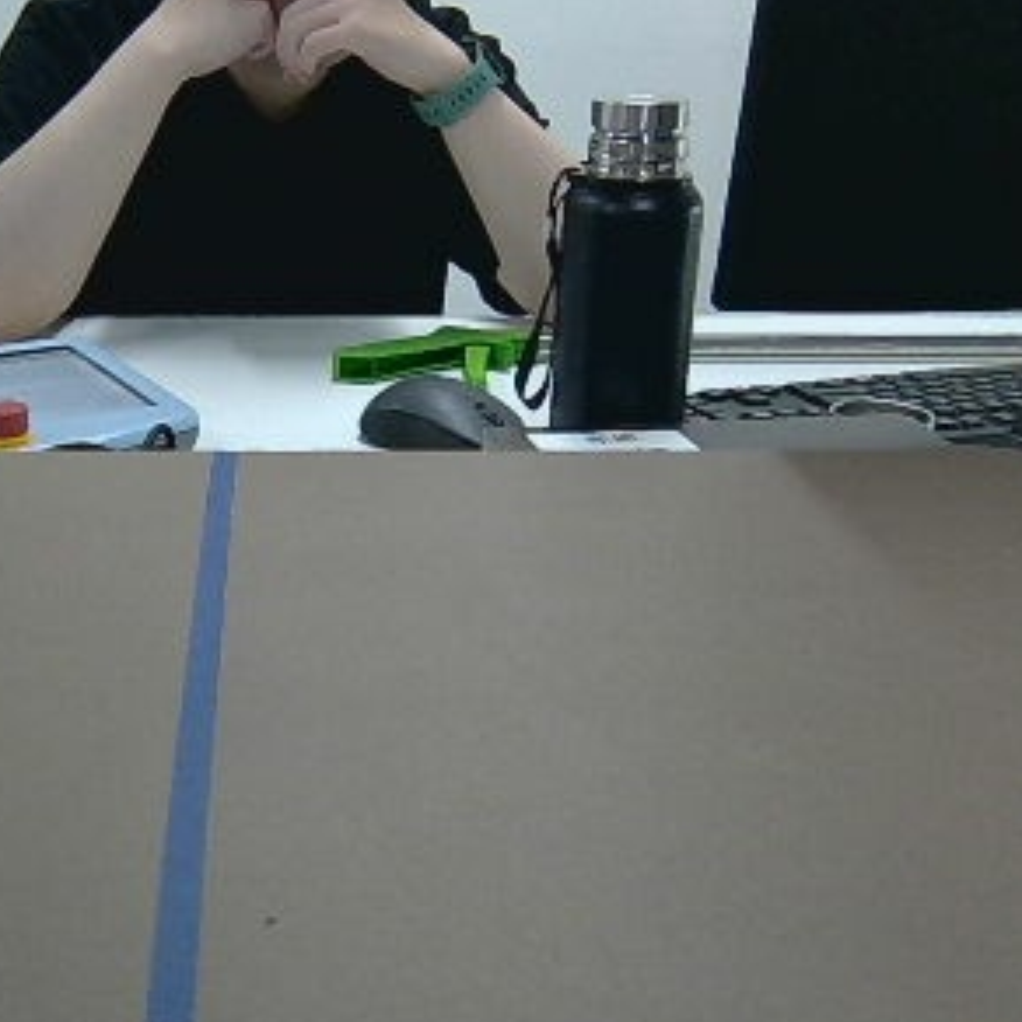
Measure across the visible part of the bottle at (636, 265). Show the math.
Actual span ≈ 6.6 cm
Edges: (562, 261), (695, 269)
Span in the image = √((695 - 562)² + (269 - 261)²) = 133 px
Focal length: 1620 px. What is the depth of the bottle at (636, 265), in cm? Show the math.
Distance = focal length × actual span / span in the image = 1620 × 6.6 / 133 = 80.4 cm
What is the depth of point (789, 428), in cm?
82.2
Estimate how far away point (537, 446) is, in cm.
79.4
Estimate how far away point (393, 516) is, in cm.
60.6
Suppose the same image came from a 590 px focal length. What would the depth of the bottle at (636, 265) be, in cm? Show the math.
Distance = focal length × actual span / span in the image = 590 × 6.6 / 133 = 29.3 cm
